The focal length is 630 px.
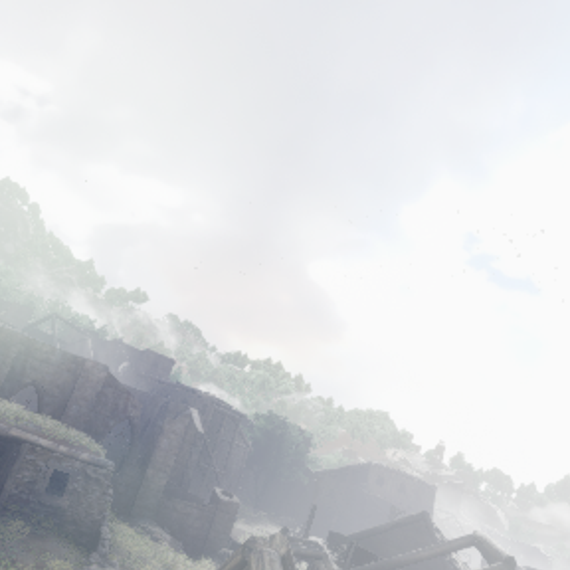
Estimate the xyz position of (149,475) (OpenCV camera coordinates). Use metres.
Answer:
(-7.29, 9.95, 34.91)

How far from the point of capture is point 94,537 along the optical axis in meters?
25.0

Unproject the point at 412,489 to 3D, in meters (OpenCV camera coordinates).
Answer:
(13.08, 20.70, 68.78)

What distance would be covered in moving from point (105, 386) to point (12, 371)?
4789 mm

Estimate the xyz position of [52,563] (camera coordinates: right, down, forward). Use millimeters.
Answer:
(-7720, 9022, 21858)

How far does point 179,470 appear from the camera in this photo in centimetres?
4388

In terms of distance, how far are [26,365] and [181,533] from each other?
1243 cm

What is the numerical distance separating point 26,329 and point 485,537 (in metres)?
55.9

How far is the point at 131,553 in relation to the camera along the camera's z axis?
26.7 meters

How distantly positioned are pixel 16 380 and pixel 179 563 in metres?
11.8

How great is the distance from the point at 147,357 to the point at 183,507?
39.9 meters

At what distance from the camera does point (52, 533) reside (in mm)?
23941

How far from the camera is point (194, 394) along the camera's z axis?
192ft

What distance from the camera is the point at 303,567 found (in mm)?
47739

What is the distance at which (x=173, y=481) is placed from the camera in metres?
43.9

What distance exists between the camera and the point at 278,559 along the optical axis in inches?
341

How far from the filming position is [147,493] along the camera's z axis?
114 feet

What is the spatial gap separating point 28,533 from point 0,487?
2.07m
